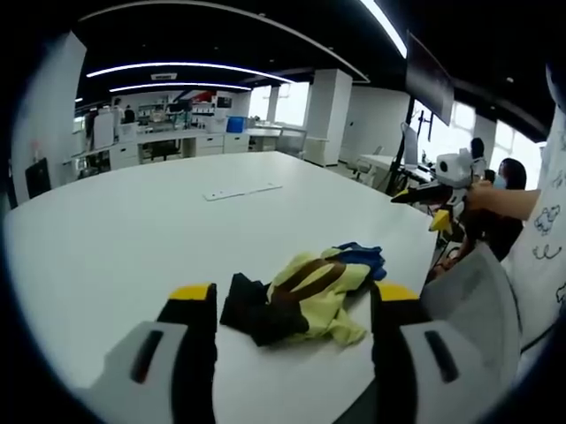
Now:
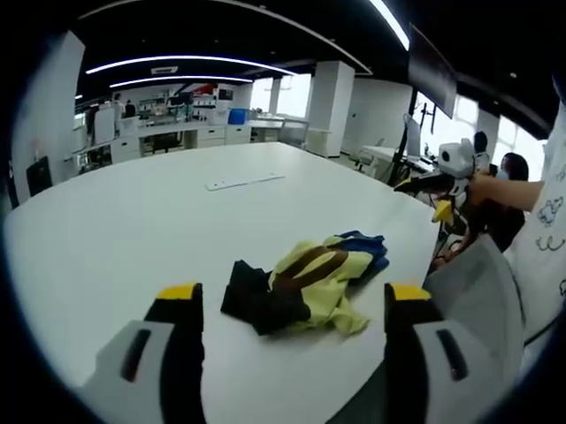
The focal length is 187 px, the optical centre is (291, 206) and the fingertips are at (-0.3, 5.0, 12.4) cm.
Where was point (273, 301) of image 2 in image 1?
[272, 313]
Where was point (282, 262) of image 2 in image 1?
[281, 275]
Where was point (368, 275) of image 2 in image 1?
[365, 286]
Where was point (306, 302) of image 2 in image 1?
[304, 314]
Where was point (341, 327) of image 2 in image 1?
[339, 337]
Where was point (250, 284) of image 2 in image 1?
[249, 297]
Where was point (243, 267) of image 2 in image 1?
[242, 279]
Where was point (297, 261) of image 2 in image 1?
[295, 274]
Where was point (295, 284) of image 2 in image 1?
[293, 297]
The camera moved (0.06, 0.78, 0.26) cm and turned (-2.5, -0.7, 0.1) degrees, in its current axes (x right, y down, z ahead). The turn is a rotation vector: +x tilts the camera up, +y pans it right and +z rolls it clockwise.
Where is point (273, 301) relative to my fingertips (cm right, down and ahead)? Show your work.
In image 1: (272, 313)
Lens distortion: too large to triangulate
Depth by eye: about 20.7 cm
Right of the camera: about -2.2 cm
Down from the camera: about 11.6 cm
Offset = (right, down, depth) - fingertips = (-2.2, 11.6, 20.7) - (-0.3, 5.0, 12.4) = (-1.9, 6.6, 8.3) cm
If I closed now, would that point be between the fingertips? no
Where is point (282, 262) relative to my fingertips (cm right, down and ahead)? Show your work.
In image 1: (281, 275)
Lens distortion: small
Without the rotation = (281, 275) rotated by (2.5, 0.7, -0.1) degrees = (284, 266)
Parallax in y = 266 - 262 = 4 px, too small to triangulate
Depth by eye: about 28.4 cm
Right of the camera: about -1.4 cm
Down from the camera: about 8.8 cm
Offset = (right, down, depth) - fingertips = (-1.4, 8.8, 28.4) - (-0.3, 5.0, 12.4) = (-1.1, 3.8, 16.0) cm
If I closed now, would that point be between the fingertips? no
